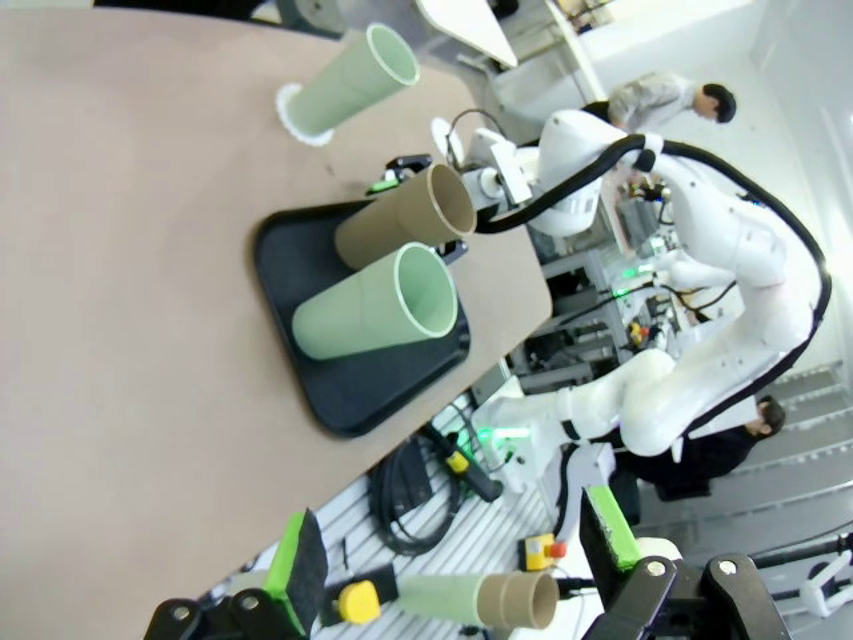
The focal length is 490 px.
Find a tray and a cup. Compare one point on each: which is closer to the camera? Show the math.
Tray: at (353, 392), depth: about 54.8 cm
Cup: at (375, 310), depth: about 41.1 cm
Comparison: 41.1 < 54.8
Answer: cup
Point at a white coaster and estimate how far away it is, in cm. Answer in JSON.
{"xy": [285, 94], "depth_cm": 56.8}
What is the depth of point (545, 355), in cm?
275.9
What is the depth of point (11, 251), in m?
0.279
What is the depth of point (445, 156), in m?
0.867
